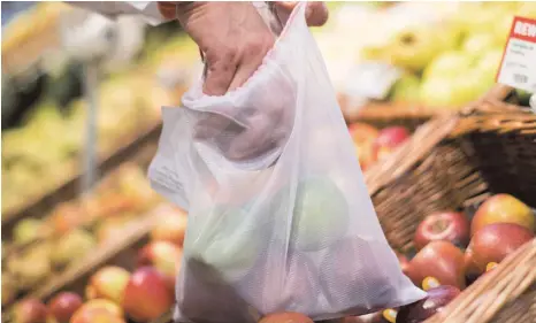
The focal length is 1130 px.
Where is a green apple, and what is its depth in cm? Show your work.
Position in the image: (319, 214)
Edge pixels: (313, 250), (324, 176)
Size in pixels = √((324 - 313)² + (250 - 176)²) = 75 px
True size ≈ 7.9 cm
Depth = focal length × true size / size in pixels = 1130 × 7.9 / 75 = 119.0 cm
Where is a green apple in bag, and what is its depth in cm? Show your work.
Position in the image: (223, 241)
Edge pixels: (188, 228), (258, 255)
Size in pixels = √((258 - 188)² + (255 - 228)²) = 75 px
True size ≈ 7.9 cm
Depth = focal length × true size / size in pixels = 1130 × 7.9 / 75 = 119.0 cm
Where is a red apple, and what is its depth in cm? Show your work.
Position in the image: (438, 264)
Edge pixels: (410, 263), (464, 266)
Size in pixels = √((464 - 410)² + (266 - 263)²) = 54 px
True size ≈ 6.3 cm
Depth = focal length × true size / size in pixels = 1130 × 6.3 / 54 = 131.8 cm
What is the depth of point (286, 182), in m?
1.195
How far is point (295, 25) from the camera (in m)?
1.205
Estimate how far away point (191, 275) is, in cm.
122.1
